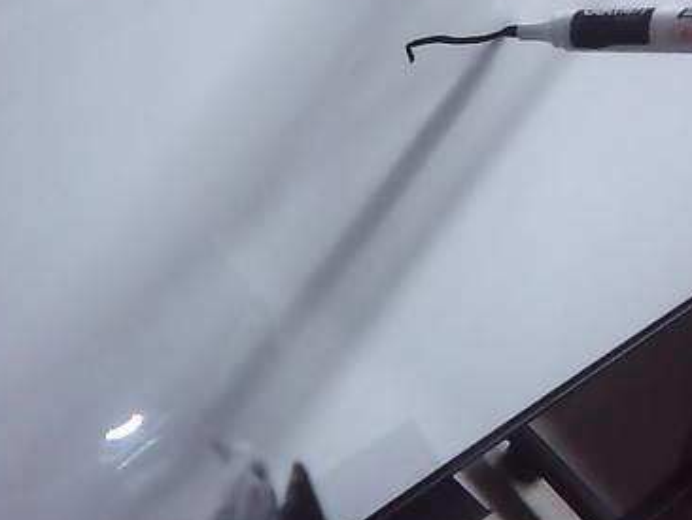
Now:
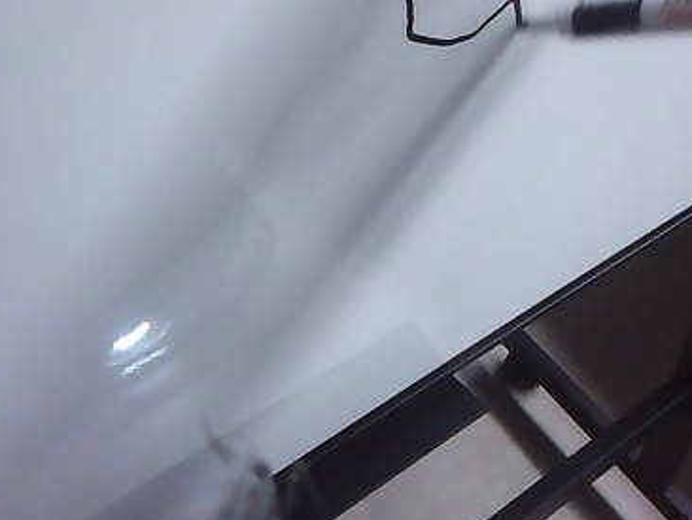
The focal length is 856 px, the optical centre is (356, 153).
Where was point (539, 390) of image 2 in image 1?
[541, 483]
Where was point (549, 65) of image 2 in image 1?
[542, 170]
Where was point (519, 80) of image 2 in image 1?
[513, 185]
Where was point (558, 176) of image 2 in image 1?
[554, 276]
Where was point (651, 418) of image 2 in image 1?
[656, 515]
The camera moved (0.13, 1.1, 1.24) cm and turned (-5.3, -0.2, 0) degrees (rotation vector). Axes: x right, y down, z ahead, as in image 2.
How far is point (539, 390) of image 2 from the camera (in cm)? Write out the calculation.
Same point in image 1: (541, 483)
Lens distortion: small
Without the rotation = (541, 483) rotated by (5.3, 0.2, 0) degrees = (538, 395)
Parallax in y = 395 - 390 = 5 px, too small to triangulate
Depth by eye ~ 122.8 cm
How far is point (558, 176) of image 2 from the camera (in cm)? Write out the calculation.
Same point in image 1: (554, 276)
Lens distortion: small
Without the rotation = (554, 276) rotated by (5.3, 0.2, 0) degrees = (555, 196)
Parallax in y = 196 - 176 = 20 px
Pixels from centre = 196 - 153 = 43 px
Depth = (focal length * move down - pixels from centre * move ahead) / parallax = (856 * 1.1 - 43 * 1.24) / 20 = (941.6 - 53.32) / 20 = 888.28 / 20 = 44.4 cm
